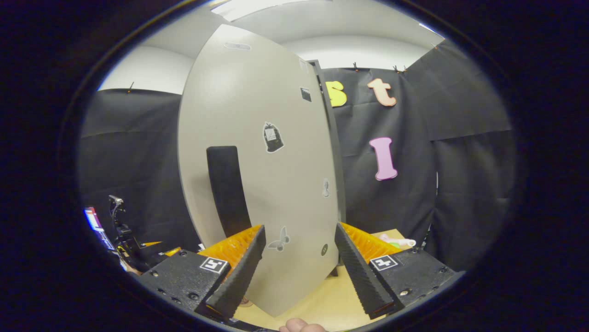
### Which is the closer of the two, the spot at pixel (385, 81) or the spot at pixel (344, 247)?
the spot at pixel (344, 247)

### Which is the closer of the two, the spot at pixel (345, 246) or the spot at pixel (387, 233)?
the spot at pixel (345, 246)

### Which is the closer of the two, the spot at pixel (345, 145) or the spot at pixel (199, 259)?
the spot at pixel (199, 259)

### What is the Euclidean distance between the spot at pixel (199, 259) and the spot at pixel (176, 192)?
87.2 centimeters

### I'd like the distance from the camera to the spot at pixel (176, 192).
65.1 centimeters

### how far between the spot at pixel (345, 145) and the spot at pixel (345, 246)
82.7 centimeters

### Could you tell me how far apart the spot at pixel (344, 247) and the spot at pixel (385, 81) really are?
124.6 centimeters

